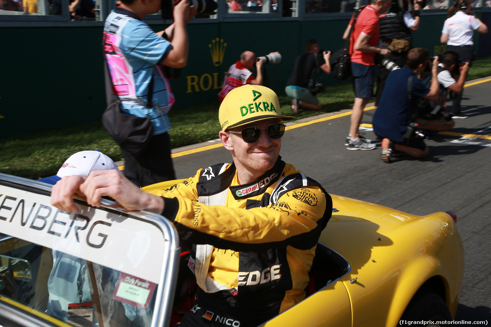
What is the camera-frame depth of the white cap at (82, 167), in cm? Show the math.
Opposite edges: (37, 180), (115, 163)
Real span across the line of sight ≈ 38.9 cm
Span in pixels = √((115 − 37)² + (180 − 163)²) = 80 px
Focal length ≈ 470 px
Distance = focal length × real span / span in pixels = 470 × 38.9 / 80 = 228.5 cm
